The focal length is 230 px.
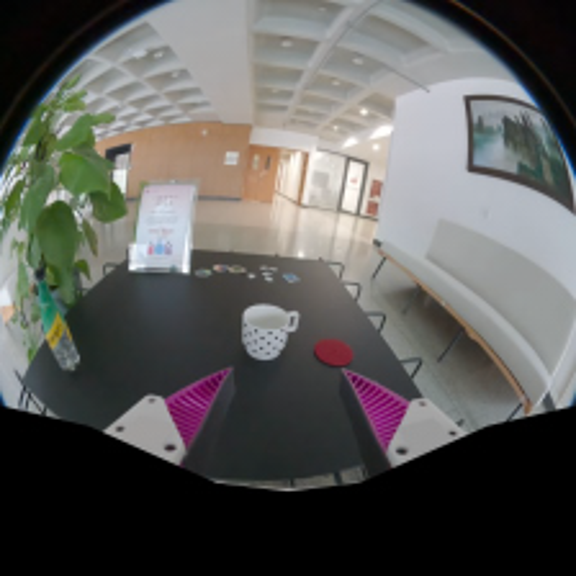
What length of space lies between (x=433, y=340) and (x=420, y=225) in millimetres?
1913

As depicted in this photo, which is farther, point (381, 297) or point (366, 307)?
point (381, 297)

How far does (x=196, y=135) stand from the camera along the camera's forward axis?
5891mm

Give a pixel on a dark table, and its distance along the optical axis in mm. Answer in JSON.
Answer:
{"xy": [155, 322], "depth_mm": 462}

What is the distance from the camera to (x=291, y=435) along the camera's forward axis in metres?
0.28

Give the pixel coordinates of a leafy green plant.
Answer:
[52, 194]

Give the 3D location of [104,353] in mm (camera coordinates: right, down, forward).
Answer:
(-378, 136, 324)

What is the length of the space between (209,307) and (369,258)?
9.187ft

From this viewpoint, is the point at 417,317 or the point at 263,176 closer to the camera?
the point at 417,317

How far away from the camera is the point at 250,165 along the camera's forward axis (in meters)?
7.03

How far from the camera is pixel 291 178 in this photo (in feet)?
25.02

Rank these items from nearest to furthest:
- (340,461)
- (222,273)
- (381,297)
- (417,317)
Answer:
(340,461), (222,273), (417,317), (381,297)

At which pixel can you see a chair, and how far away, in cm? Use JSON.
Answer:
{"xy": [469, 297], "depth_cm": 101.2}

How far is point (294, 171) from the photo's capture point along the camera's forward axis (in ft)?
24.73

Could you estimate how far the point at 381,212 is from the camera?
356.6 cm

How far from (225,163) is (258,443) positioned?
800.9 cm

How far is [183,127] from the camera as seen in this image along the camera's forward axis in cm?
563.7

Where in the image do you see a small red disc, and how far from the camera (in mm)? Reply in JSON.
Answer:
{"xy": [335, 353], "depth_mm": 475}

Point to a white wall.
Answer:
(492, 204)

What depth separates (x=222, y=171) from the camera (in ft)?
21.97

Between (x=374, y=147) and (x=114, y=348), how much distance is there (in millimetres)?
8226

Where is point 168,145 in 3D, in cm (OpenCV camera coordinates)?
(-419.2, -496.8, 580.3)
